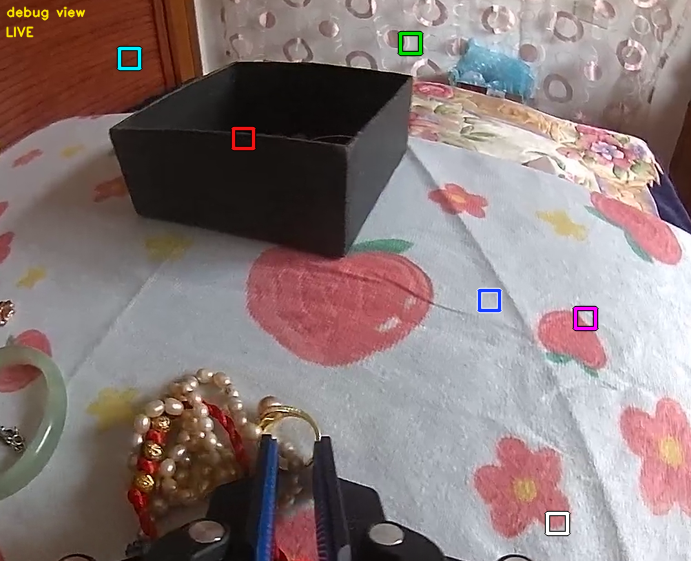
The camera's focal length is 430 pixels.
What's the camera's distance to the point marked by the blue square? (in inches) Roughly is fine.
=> 7 inches
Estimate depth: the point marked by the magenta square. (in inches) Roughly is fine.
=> 7 inches
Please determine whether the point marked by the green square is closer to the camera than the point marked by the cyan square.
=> no
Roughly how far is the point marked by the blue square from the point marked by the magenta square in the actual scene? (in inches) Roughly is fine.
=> 2 inches
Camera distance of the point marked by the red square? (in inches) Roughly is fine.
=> 7 inches
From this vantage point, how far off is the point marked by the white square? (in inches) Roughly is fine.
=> 4 inches
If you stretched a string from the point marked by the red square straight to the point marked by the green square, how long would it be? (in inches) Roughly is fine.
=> 78 inches
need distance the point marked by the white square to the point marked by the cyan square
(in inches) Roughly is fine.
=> 53 inches
